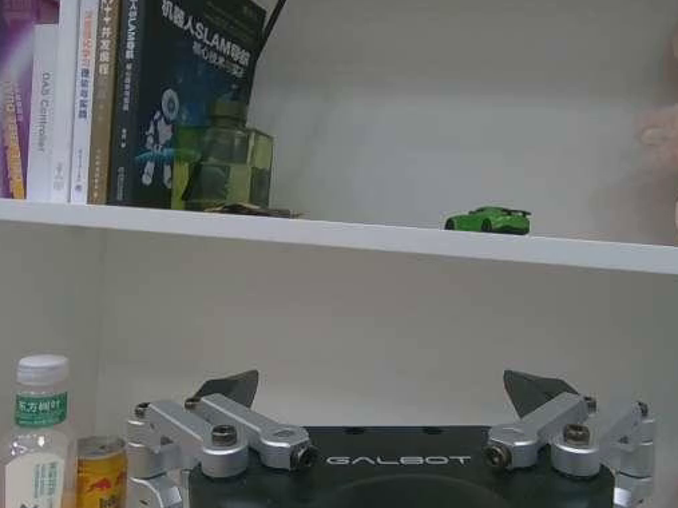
[request] Which would the camera see as farther away: the surface at (284, 98) or the surface at (60, 99)?
[reply] the surface at (284, 98)
[request] Range to the surface at (512, 183)?
[reply] 581 mm
[request] How far is the surface at (603, 243) away from the surface at (284, 98)?
[reply] 424 mm
[request] Tell me by how much the surface at (556, 360) is farther from the camera than the surface at (236, 235).
[reply] 175 mm
[request] Report the depth value at the surface at (603, 243).
[reply] 345 mm
[request] So how far is the surface at (236, 235) from the surface at (512, 183)?
[reply] 333 mm
